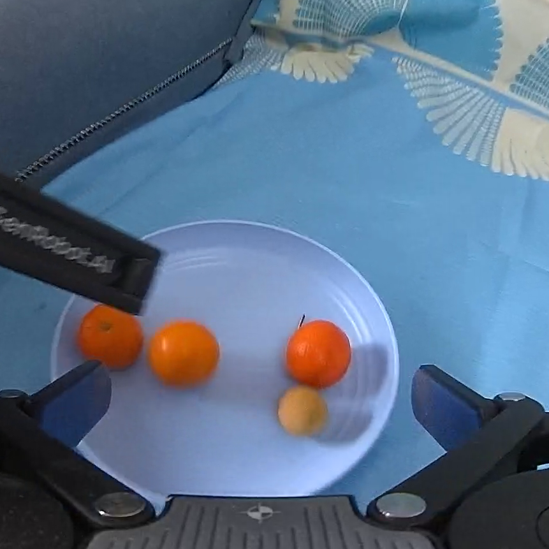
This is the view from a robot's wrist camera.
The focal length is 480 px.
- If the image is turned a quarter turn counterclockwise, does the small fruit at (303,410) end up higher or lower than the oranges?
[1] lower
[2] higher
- [2] higher
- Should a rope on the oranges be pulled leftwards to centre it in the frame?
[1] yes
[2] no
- [2] no
